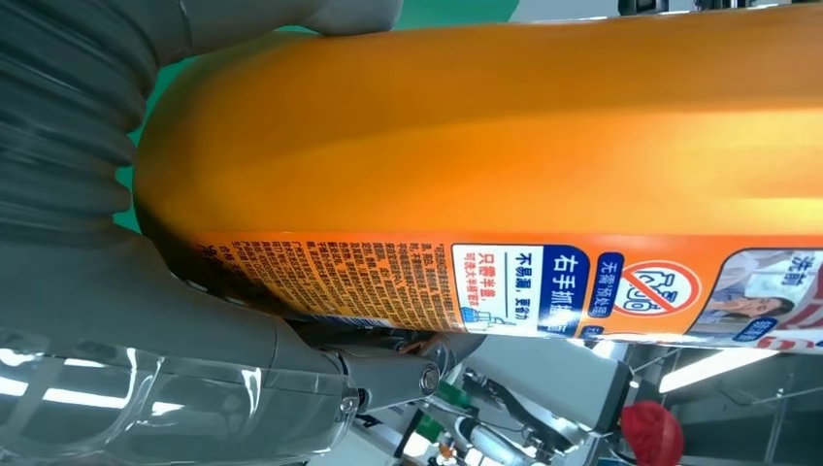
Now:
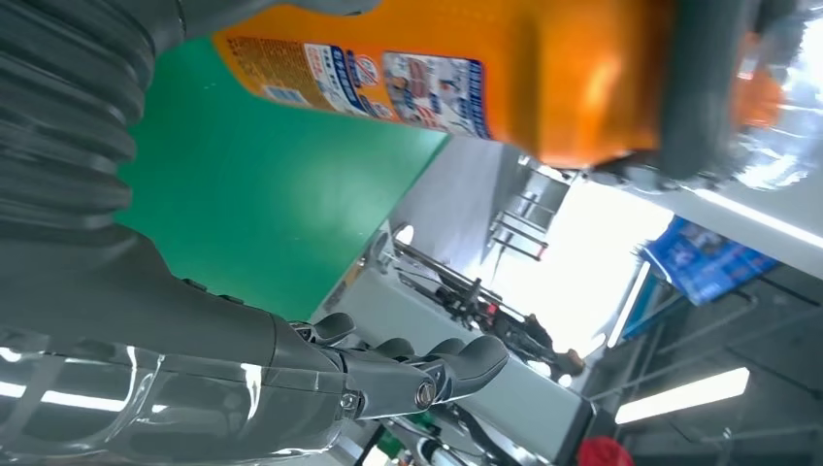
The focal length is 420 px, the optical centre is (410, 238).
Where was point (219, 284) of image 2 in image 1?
hidden
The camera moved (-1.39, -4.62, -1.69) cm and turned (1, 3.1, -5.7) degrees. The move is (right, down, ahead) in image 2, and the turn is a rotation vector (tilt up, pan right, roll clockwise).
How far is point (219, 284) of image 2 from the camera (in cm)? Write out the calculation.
Same point in image 1: hidden, so can't triangulate
Depth by eye ~ 53.1 cm
